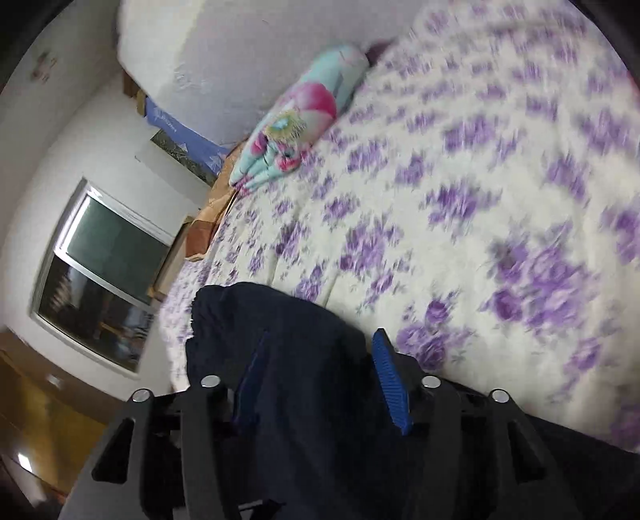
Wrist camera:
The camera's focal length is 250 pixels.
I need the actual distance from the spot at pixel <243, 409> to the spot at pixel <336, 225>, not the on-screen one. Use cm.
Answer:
24.0cm
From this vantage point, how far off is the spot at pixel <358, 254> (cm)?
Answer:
23.1cm
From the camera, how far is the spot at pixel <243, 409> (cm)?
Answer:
6.8cm
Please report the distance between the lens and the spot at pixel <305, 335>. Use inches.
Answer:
7.1in
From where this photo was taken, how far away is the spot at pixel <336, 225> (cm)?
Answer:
28.3cm
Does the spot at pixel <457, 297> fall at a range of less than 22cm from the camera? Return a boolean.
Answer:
true
